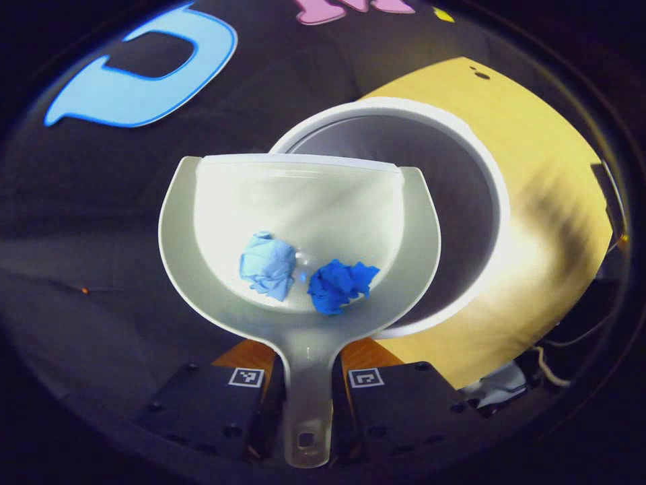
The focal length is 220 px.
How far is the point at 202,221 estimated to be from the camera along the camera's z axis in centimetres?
14.4

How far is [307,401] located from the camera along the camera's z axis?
0.08m

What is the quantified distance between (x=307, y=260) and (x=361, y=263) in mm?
40

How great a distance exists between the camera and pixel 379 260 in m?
0.16

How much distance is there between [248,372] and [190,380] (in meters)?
0.03

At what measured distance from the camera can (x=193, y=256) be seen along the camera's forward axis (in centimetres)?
13.2

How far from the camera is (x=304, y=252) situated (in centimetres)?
15.4

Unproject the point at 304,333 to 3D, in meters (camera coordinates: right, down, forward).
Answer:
(-0.010, 0.061, 0.117)

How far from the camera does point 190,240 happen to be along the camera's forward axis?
5.32 inches

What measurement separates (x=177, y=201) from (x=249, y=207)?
0.06 m

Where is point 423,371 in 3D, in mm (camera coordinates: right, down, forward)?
(45, 62, 69)

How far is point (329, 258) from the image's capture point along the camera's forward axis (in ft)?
0.51

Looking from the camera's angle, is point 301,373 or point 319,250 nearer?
point 301,373

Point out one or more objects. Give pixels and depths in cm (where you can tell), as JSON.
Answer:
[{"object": "pale dustpan", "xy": [307, 202], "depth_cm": 15.7}, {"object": "white garbage bin", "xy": [468, 195]}]

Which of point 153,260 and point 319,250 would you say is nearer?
point 319,250

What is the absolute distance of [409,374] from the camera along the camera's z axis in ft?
0.23

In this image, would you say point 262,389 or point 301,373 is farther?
point 301,373

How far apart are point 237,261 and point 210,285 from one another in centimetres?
2.8
